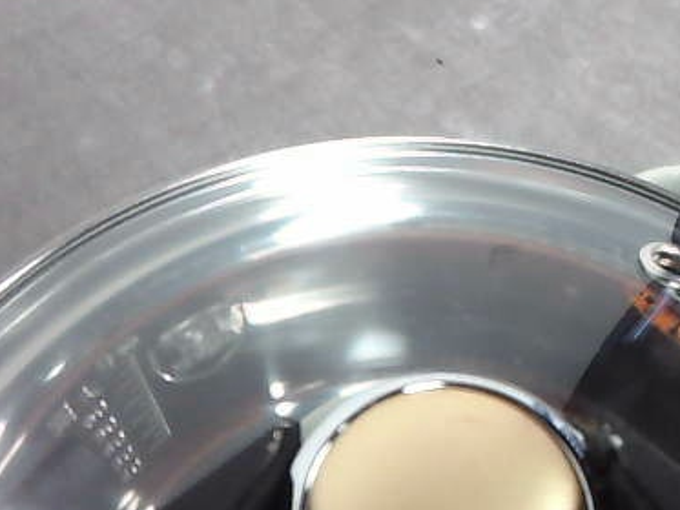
(1) the depth at the spot at pixel (385,263) in millimeters? Just the number.
Solution: 217
(2) Is the gap between the camera and the spot at pixel (380,173) smaller than 94 millimeters?
Solution: No
(3) Along the viewing direction, how far away is the spot at pixel (432,48) in millimeters? Just the number.
Solution: 448
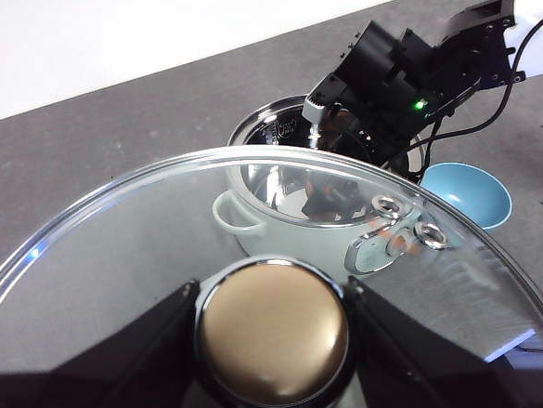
(4) the depth at the plate at (470,191) in millimeters? Just the number.
Solution: 583
(5) Is the gap between the camera and the spot at pixel (164,40) smaller than 1700 millimeters?
Solution: Yes
(6) Along the viewing direction, how far away is the spot at pixel (467,176) in millimeters? Just the number.
Solution: 580
